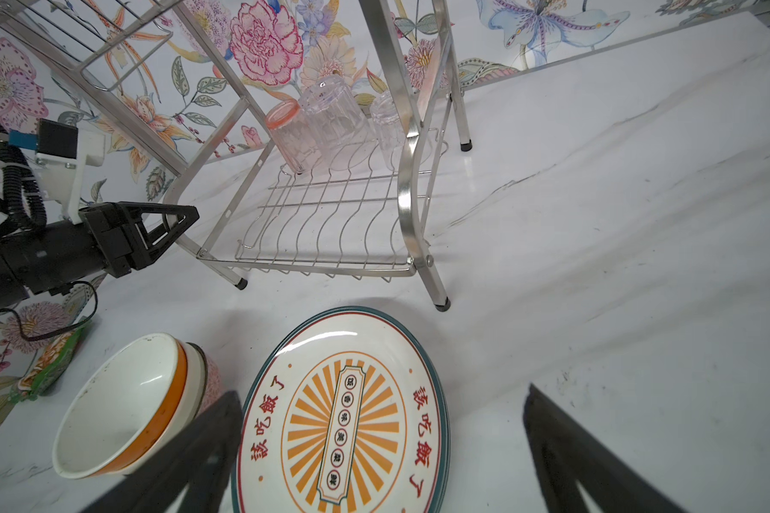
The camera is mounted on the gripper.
Euclidean distance to the white plate at 363,456 from fingertips ... 7 inches
left or right from the fingertips to the white bowl at 195,381 ... left
fingertip approach distance the dish rack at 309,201 ... 16 inches
the dish rack L/R of the gripper ... left
